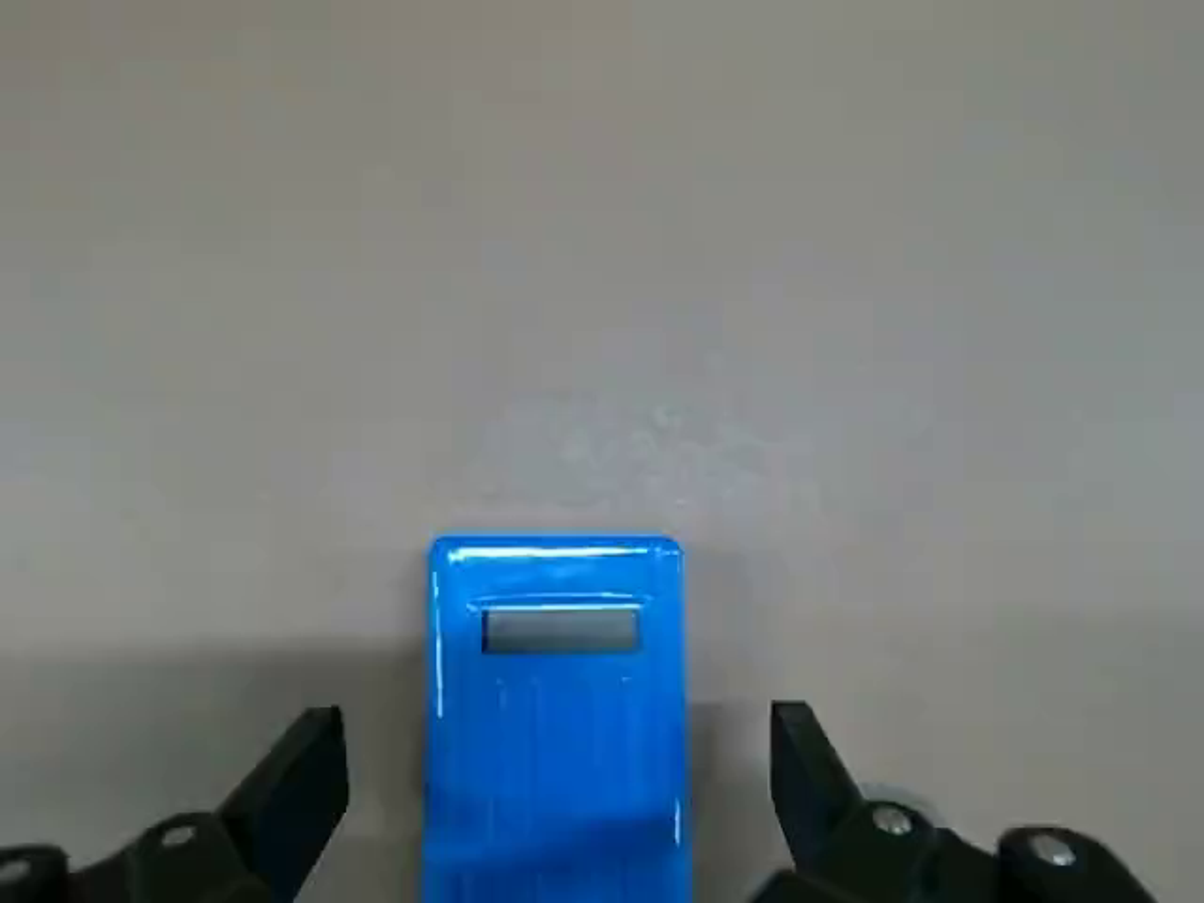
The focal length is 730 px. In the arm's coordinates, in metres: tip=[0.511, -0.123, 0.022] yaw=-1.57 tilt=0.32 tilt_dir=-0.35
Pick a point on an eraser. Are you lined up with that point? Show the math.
Eraser: pixel (555, 706)
Where the gripper would land: (564, 709)
Offset right in the image: about -0.002 m
Offset up in the image: about 0.002 m
Image right, in the arm's axes = (cos(yaw), sin(yaw)) = (cos(-1.57), sin(-1.57)) = (0.001, -1.000)
Image up, in the arm's axes = (-sin(yaw), cos(yaw)) = (1.000, 0.001)
Move = offset right * image right + offset up * image up = -0.002 * (0.001, -1.000) + 0.002 * (1.000, 0.001) = (0.002, 0.002) m
Goal = tip + move = (0.511, -0.123) + (0.002, 0.002) = (0.513, -0.121) m
Distance to move = sqrt(0.002^2 + 0.002^2) = 0.003 m
Lined up (within 0.02 m)? 0.003 < 0.02, so yes
